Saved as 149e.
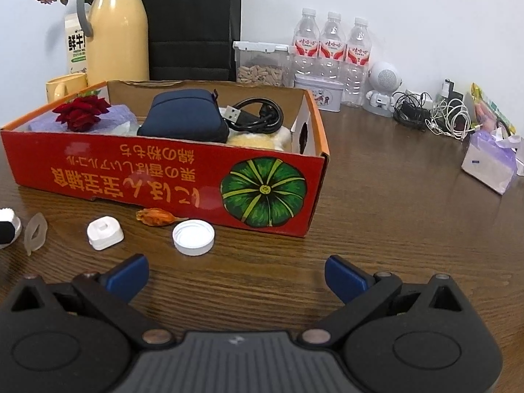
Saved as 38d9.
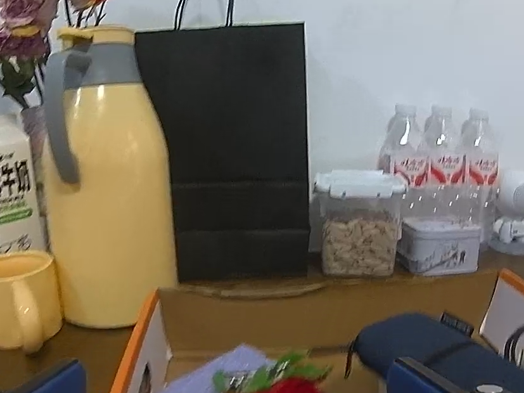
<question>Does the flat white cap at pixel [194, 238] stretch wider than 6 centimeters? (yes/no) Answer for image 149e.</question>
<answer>No.</answer>
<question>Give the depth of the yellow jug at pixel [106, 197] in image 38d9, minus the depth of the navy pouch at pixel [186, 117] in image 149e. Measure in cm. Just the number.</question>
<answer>24.6</answer>
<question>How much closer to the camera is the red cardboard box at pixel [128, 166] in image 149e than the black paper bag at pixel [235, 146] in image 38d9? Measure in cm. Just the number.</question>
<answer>38.8</answer>
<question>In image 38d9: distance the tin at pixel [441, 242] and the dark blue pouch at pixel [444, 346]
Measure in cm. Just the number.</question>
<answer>36.5</answer>
